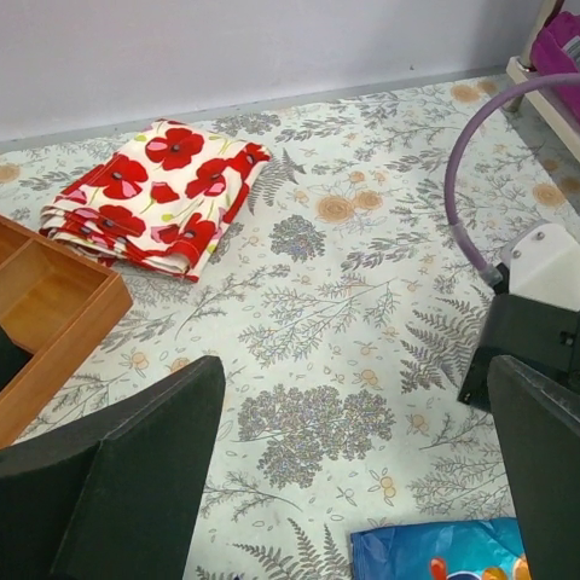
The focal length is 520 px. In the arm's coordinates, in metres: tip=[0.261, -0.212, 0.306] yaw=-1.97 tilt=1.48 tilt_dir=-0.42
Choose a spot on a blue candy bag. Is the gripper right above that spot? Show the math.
Blue candy bag: pixel (451, 550)
Where the gripper would land: (311, 540)
Offset right in the image ~ 0.103 m
Offset up in the image ~ -0.008 m
Image right, in the arm's axes = (cos(yaw), sin(yaw)) = (cos(-1.97), sin(-1.97)) = (-0.389, -0.921)
Image up, in the arm's axes = (-sin(yaw), cos(yaw)) = (0.921, -0.389)
Move = offset right * image right + offset up * image up = 0.103 * (-0.389, -0.921) + (-0.008) * (0.921, -0.389) = (-0.047, -0.092) m
Goal = tip + move = (0.261, -0.212) + (-0.047, -0.092) = (0.214, -0.304) m
Distance to move = sqrt((-0.047)**2 + (-0.092)**2) = 0.103 m
Lined up (within 0.02 m)? 0.103 >= 0.02, so no
